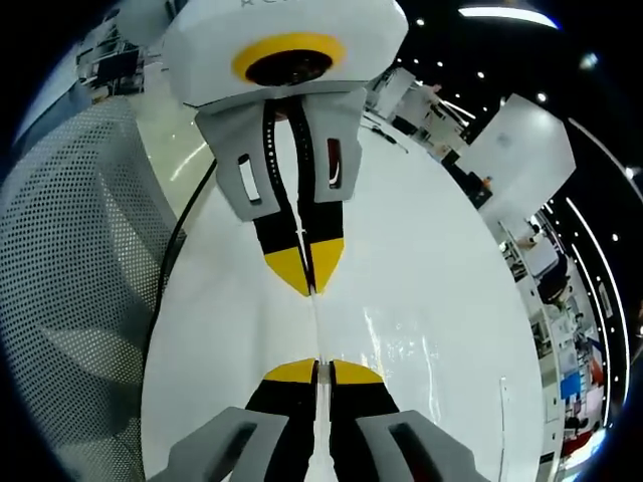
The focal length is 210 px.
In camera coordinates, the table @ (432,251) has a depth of 15.9 in.
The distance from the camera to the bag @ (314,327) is 7.9 in.
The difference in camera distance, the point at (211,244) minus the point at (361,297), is -1.9 in.
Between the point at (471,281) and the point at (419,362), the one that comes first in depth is the point at (419,362).
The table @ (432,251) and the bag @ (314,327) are 12.7 in apart.
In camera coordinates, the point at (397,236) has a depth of 14.4 in.
